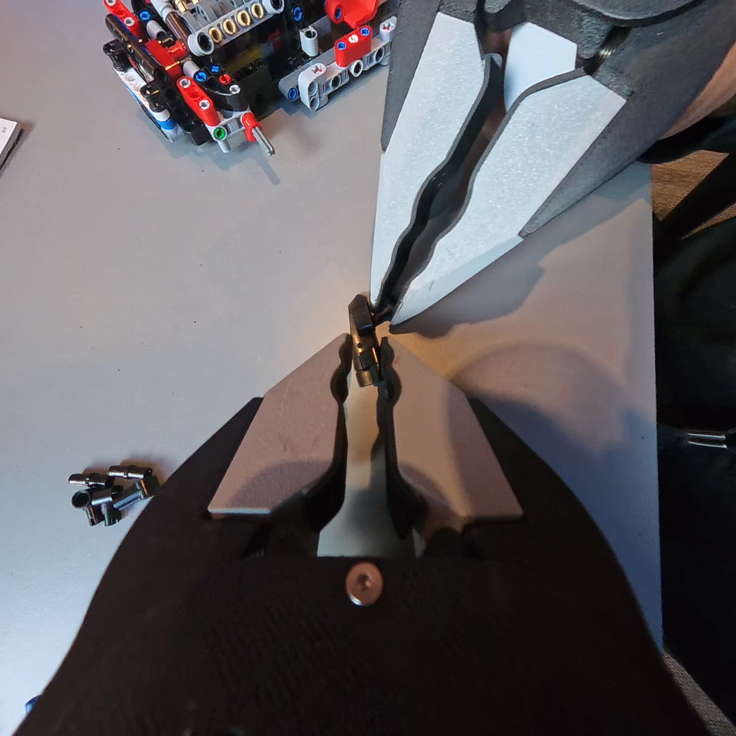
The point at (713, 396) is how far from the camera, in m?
Estimated at 0.164 m.
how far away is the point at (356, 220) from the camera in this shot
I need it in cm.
16.9 cm from the camera.
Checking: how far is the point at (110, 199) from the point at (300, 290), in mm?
They're about 114 mm apart.
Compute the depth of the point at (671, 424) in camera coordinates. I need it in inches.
About 7.0 in.
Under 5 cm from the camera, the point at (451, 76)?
no
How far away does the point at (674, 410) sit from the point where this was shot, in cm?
Somewhere near 18.0 cm.
